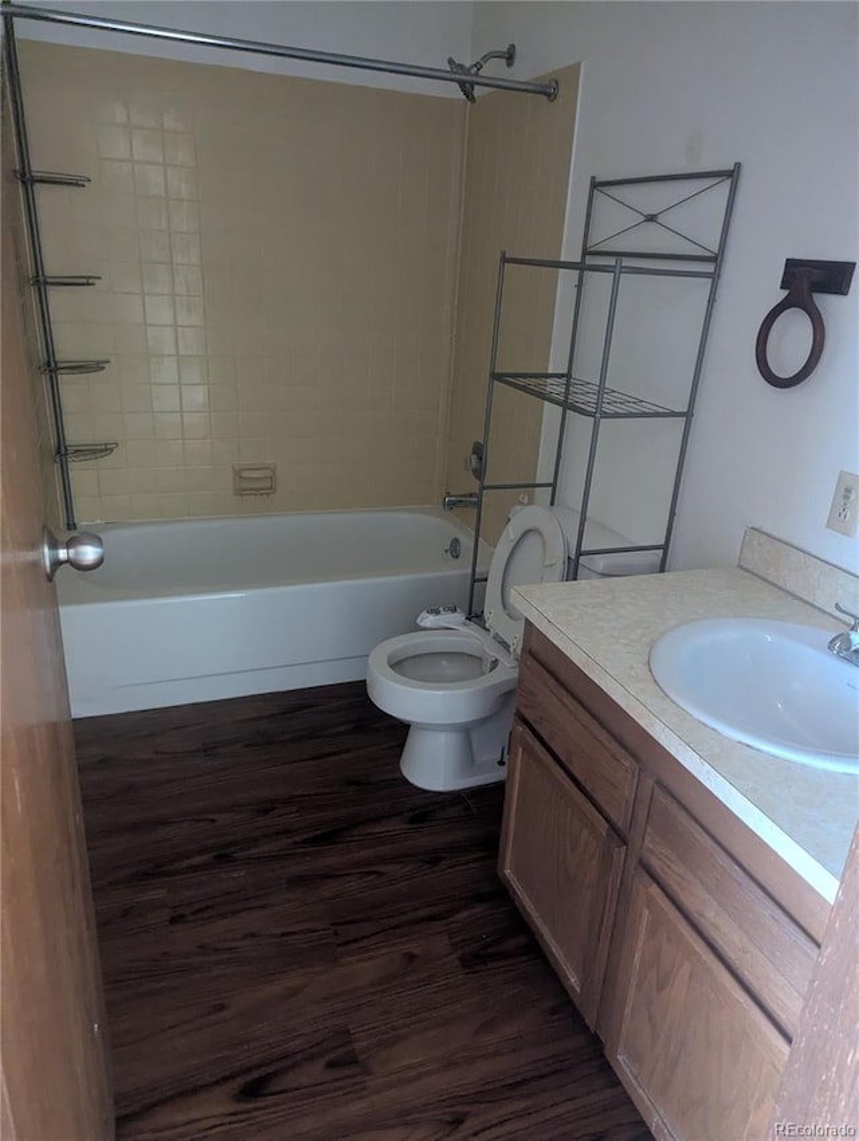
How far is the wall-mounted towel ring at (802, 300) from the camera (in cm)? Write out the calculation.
Edge pixels: (824, 260), (773, 388)
Actual span ≈ 26.3 cm
Span in the image = √((824 - 773)² + (388 - 260)²) = 138 px
Focal length ≈ 800 px
Depth = focal length × actual span / span in the image = 800 × 26.3 / 138 = 152.5 cm
